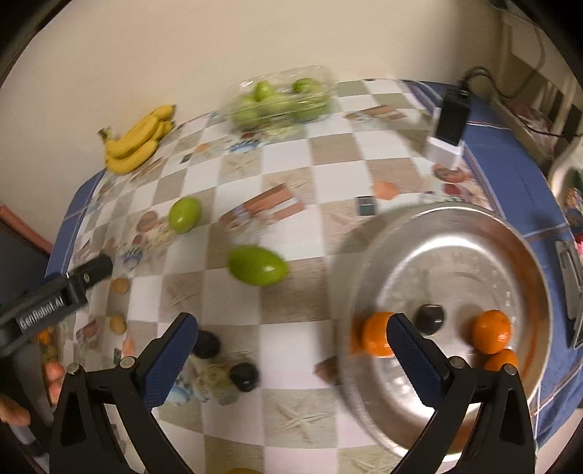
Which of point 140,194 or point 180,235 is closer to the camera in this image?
point 180,235

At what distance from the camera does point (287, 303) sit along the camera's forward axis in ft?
0.67

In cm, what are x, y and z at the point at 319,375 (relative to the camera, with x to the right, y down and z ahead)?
(2.5, 10.7, 17.0)

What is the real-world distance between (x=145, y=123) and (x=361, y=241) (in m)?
0.49

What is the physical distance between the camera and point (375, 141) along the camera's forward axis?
0.871 feet

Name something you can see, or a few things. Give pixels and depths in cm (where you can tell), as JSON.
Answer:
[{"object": "tabletop", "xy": [291, 175], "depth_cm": 26.7}, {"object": "metal plate", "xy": [525, 255]}]

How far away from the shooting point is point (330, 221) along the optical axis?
229 mm

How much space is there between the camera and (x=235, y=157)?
308 mm

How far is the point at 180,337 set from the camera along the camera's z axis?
0.09 meters

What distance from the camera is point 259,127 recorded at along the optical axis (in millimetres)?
329

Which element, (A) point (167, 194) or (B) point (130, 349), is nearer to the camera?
(B) point (130, 349)

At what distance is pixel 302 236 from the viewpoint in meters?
0.23

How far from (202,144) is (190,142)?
42 mm

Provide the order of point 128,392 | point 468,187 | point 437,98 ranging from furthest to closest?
point 437,98 → point 468,187 → point 128,392

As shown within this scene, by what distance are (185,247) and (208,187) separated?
9.3 cm

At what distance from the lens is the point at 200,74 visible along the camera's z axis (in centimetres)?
33.2

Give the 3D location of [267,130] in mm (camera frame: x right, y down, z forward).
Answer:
(-36, -193, 321)

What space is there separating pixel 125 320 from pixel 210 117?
0.42 meters
